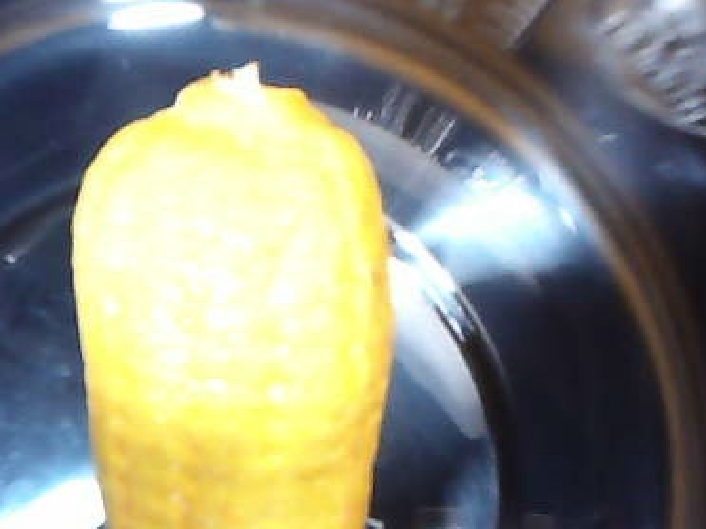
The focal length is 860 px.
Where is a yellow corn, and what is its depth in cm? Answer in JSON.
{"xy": [231, 259], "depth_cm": 8.9}
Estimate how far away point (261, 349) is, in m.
0.091
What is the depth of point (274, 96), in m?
0.096
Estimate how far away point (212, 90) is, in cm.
9.5
